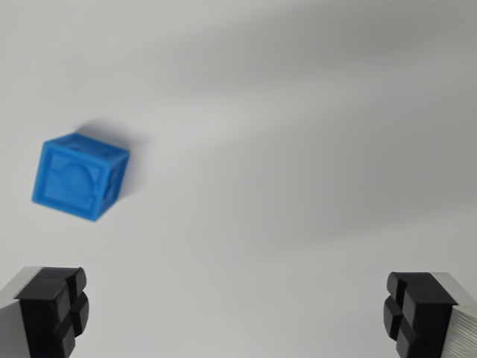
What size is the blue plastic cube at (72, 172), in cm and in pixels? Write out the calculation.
True size ~ 7.0 cm
Endpoints: (39, 163), (120, 187)
Size in pixels = sqrt((120 - 39)**2 + (187 - 163)**2) = 84 px
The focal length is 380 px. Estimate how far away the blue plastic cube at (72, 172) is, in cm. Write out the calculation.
Depth = focal length * true size / size in pixels = 380 * 7.0 / 84 = 31.7 cm
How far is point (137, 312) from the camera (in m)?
0.397
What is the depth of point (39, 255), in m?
0.380
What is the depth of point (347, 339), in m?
0.404
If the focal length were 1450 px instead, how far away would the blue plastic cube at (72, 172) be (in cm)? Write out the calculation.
Depth = focal length * true size / size in pixels = 1450 * 7.0 / 84 = 120.8 cm
